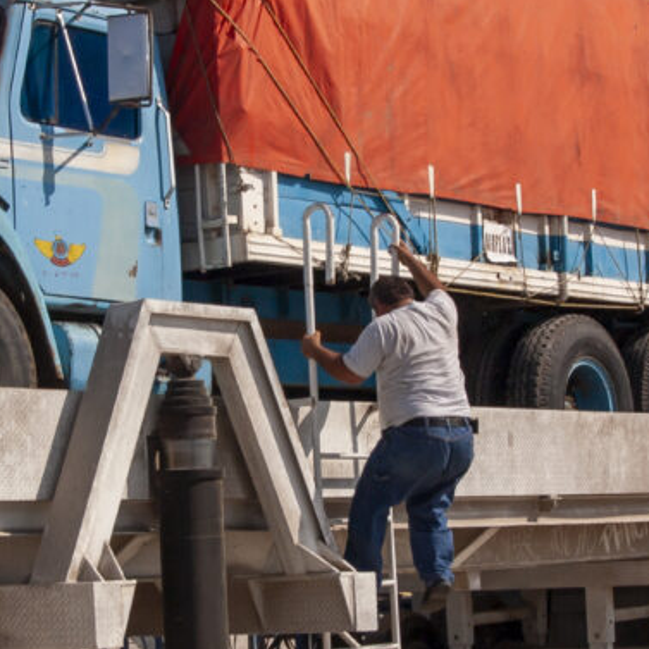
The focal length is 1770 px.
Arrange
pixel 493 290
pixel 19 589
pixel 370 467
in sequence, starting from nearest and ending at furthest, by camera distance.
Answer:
pixel 19 589
pixel 370 467
pixel 493 290

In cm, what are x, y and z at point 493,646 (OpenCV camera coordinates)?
(106, 202, 1117)

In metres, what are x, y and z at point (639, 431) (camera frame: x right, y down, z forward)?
(1.67, 0.57, 9.43)

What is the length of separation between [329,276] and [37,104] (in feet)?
5.42

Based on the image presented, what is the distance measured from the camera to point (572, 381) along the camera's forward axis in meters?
11.3

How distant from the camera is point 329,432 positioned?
750 cm

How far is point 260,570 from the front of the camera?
7232 millimetres

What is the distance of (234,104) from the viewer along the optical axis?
9235 millimetres

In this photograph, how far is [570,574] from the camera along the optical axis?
10.2 m

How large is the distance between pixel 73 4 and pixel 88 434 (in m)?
3.21

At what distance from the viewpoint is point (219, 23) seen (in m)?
9.28

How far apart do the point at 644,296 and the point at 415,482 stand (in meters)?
4.98

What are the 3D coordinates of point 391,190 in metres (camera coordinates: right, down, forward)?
(0.39, -0.77, 10.17)

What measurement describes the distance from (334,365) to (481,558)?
2097 mm

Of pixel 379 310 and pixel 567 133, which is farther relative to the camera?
pixel 567 133

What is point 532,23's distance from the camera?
1127 centimetres

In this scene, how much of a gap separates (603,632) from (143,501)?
4338mm

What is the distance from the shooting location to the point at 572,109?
11.5 meters

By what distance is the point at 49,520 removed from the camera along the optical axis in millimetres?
6298

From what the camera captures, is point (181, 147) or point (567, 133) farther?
point (567, 133)

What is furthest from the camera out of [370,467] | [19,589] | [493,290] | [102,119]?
[493,290]

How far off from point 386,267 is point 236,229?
1.14 metres

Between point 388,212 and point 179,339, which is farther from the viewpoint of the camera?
point 388,212
